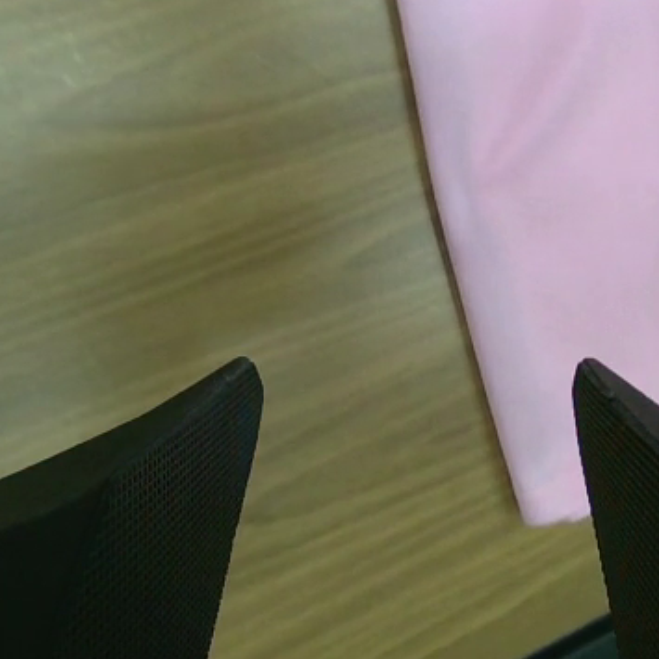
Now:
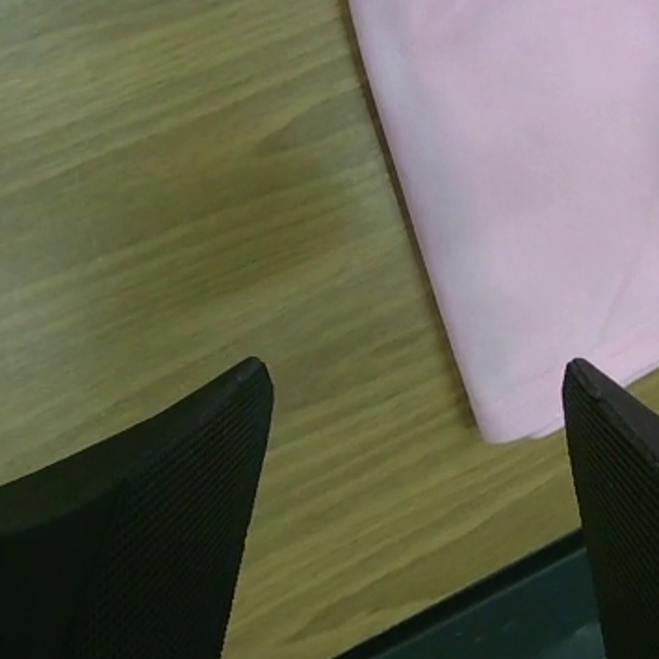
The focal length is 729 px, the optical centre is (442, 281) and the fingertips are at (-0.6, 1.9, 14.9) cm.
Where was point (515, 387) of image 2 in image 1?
[554, 475]
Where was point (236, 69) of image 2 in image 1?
[333, 201]
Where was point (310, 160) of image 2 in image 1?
[387, 275]
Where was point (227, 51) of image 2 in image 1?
[327, 187]
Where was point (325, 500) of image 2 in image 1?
[382, 577]
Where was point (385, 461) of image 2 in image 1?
[436, 542]
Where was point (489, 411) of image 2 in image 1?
[530, 496]
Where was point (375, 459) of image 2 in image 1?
[428, 539]
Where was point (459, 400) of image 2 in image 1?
[503, 486]
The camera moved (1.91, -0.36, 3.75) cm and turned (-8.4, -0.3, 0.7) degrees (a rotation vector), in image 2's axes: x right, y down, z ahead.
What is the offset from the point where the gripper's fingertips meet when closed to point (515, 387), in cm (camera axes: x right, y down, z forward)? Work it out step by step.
Match in image 1: (554, 475)
Lens distortion: small
Without the rotation = (554, 475) rotated by (8.4, 0.3, -0.7) degrees = (556, 363)
Shift in x = 556 - 515 = 41 px
Pixels from centre = 556 - 442 = 114 px
Depth = (focal length · move right - pixels from centre · move ahead) / shift = (729 · 1.91 - 114 · 3.75) / 41 = (1392.39 - 427.5) / 41 = 964.89 / 41 = 23.5 cm
Right of the camera = (x - centre x) · depth / focal length = (515 - 442) · 23.5 / 729 = 2.4 cm
Down from the camera = (y - centre y) · depth / focal length = (387 - 281) · 23.5 / 729 = 3.4 cm
Offset = (right, down, depth) - fingertips = (2.4, 3.4, 23.5) - (-0.6, 1.9, 14.9) = (3.0, 1.5, 8.6) cm
If I closed now, would that point be between the fingertips? no
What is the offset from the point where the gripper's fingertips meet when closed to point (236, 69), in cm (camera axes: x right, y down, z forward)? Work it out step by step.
Match in image 1: (333, 201)
Lens distortion: small
Without the rotation = (333, 201) rotated by (8.4, 0.3, -0.7) degrees = (332, 92)
Shift in x = 332 - 236 = 96 px
Pixels from centre = 332 - 442 = -110 px
Depth = (focal length · move right - pixels from centre · move ahead) / shift = (729 · 1.91 - (-110) · 3.75) / 96 = (1392.39 - (-412.5)) / 96 = 1804.89 / 96 = 18.8 cm
Right of the camera = (x - centre x) · depth / focal length = (236 - 442) · 18.8 / 729 = -5.3 cm
Down from the camera = (y - centre y) · depth / focal length = (69 - 281) · 18.8 / 729 = -5.5 cm
Offset = (right, down, depth) - fingertips = (-5.3, -5.5, 18.8) - (-0.6, 1.9, 14.9) = (-4.7, -7.4, 3.9) cm
If I closed now, would that point be between the fingertips? no
